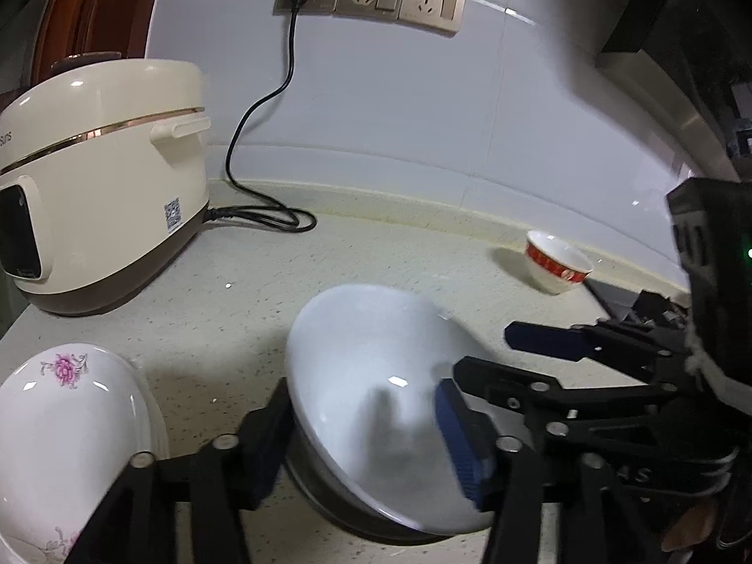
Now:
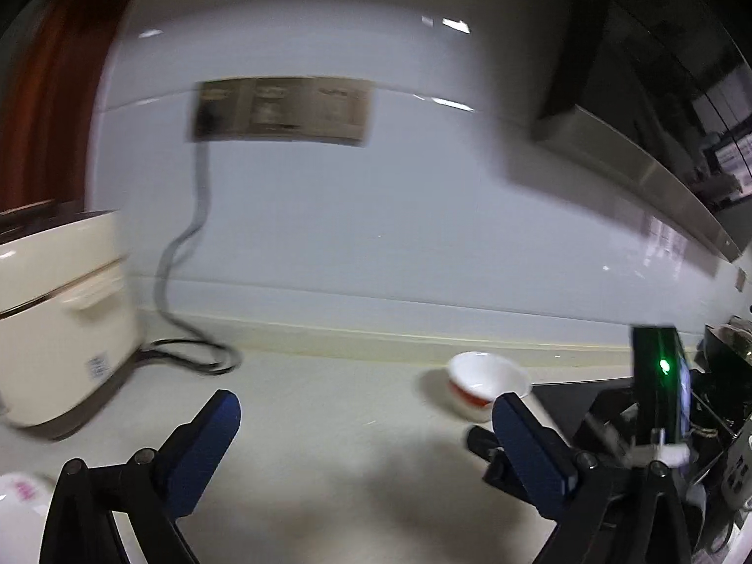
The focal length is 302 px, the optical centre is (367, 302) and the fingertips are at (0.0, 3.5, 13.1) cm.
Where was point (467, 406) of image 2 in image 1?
[548, 274]
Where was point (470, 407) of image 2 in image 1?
[550, 275]
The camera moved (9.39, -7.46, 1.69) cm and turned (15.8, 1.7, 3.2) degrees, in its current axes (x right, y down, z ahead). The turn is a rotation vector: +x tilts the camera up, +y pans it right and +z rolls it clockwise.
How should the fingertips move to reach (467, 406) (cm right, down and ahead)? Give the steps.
Match in image 1: (548, 274)
Lens distortion: too large to triangulate
Depth by eye: about 31.8 cm
Right of the camera: about 11.5 cm
Down from the camera: about 11.9 cm
From the fingertips = (right, down, depth) - fingertips = (11.5, 11.9, 31.8) - (0.0, 3.5, 13.1) = (11.5, 8.4, 18.7) cm
Between the fingers? no
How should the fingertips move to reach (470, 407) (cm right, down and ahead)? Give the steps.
Match in image 1: (550, 275)
Lens distortion: too large to triangulate
Depth by eye: about 31.7 cm
Right of the camera: about 11.8 cm
Down from the camera: about 12.0 cm
From the fingertips = (right, down, depth) - fingertips = (11.8, 12.0, 31.7) - (0.0, 3.5, 13.1) = (11.8, 8.5, 18.6) cm
Between the fingers? no
